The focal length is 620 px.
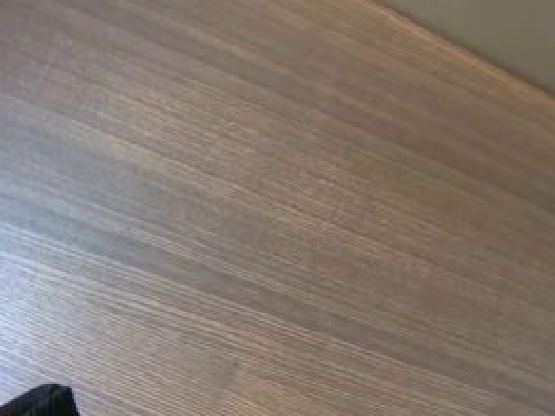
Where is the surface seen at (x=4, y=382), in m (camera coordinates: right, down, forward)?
(-0.138, 0.090, 0.344)

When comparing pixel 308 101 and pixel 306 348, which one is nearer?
pixel 306 348

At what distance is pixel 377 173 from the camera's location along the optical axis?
1.365ft

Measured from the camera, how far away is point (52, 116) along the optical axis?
1.304ft

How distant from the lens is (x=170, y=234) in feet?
1.256

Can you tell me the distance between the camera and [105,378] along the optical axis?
1.151ft

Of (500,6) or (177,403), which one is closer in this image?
(177,403)

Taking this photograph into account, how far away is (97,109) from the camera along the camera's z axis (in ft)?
1.324

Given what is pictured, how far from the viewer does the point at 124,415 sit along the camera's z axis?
0.346 m

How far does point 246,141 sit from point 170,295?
0.360 ft

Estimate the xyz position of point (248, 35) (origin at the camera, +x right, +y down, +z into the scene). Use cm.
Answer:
(-1.9, -12.1, 43.8)

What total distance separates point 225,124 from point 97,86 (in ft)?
0.266

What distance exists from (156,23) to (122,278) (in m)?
0.175

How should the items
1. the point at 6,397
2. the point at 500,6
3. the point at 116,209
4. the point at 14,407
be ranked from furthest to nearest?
the point at 500,6 → the point at 116,209 → the point at 6,397 → the point at 14,407

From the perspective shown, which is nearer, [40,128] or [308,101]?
[40,128]

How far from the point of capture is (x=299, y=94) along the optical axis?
0.428 m

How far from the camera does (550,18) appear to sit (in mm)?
405

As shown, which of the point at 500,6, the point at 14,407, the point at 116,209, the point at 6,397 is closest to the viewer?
the point at 14,407

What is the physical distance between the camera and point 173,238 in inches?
15.05

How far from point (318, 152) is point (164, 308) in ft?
0.457

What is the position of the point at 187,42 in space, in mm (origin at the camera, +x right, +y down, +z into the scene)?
(-59, -112, 429)

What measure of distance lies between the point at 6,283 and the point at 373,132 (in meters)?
0.241

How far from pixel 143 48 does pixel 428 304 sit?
0.251 metres
